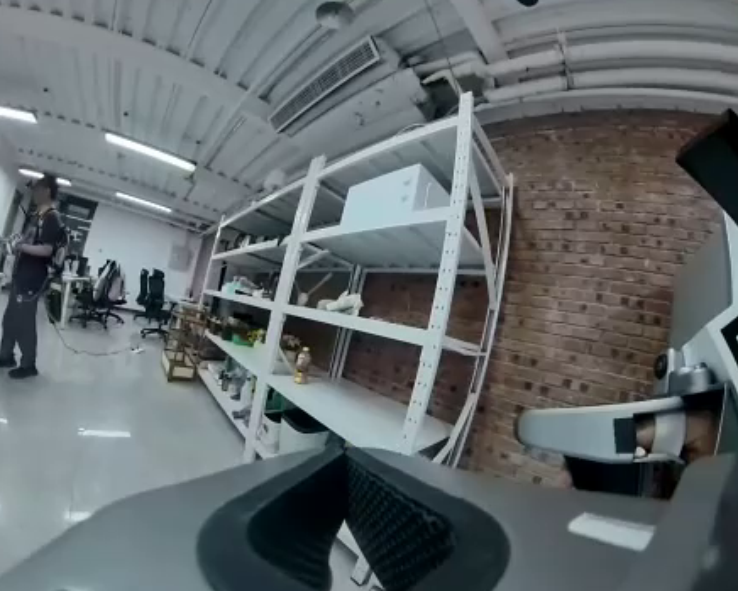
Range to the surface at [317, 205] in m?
~1.90 m

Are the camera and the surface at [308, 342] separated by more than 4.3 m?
no

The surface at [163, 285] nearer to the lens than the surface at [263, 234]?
no

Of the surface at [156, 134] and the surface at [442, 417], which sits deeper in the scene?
the surface at [156, 134]

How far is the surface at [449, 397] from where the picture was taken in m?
~1.31 m

